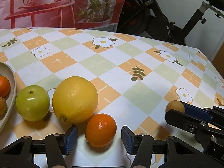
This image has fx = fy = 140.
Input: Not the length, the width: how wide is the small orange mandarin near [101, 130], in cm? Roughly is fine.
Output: Approx. 3 cm.
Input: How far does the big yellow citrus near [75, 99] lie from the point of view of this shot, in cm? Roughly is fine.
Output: Approx. 15 cm.
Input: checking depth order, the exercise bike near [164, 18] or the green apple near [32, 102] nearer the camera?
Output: The green apple.
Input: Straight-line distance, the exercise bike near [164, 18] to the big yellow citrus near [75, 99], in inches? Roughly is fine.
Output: Approx. 40 in.
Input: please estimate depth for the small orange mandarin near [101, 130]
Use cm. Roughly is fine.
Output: Approx. 14 cm.
